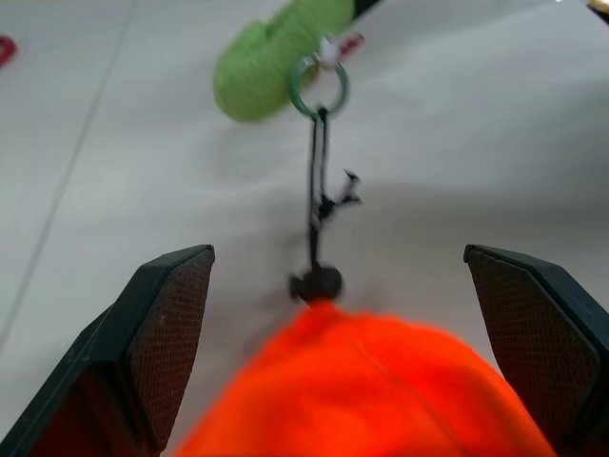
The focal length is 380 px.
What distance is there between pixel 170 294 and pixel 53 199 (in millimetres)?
236

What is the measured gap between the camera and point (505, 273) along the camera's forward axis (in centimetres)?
8.5

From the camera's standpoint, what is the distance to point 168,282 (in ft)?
0.240

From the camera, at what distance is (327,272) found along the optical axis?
16.0 cm

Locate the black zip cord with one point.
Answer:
[316,205]

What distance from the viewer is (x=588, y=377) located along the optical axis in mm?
60

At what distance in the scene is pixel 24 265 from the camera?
0.736ft

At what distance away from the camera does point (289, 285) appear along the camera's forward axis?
0.172 metres

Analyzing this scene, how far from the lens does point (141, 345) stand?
6.1cm

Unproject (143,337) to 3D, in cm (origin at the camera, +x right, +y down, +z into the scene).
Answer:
(-2.7, 1.8, 6.2)

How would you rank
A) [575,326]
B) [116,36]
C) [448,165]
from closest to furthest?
[575,326] < [448,165] < [116,36]

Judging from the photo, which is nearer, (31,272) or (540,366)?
(540,366)

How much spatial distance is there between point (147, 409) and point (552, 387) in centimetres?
7.2

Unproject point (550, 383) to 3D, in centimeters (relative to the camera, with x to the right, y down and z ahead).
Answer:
(4.5, 2.8, 6.9)

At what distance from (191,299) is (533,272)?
2.90 inches

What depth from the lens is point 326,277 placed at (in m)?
0.159

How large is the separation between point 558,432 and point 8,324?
0.249 metres

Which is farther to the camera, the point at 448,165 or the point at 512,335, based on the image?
the point at 448,165
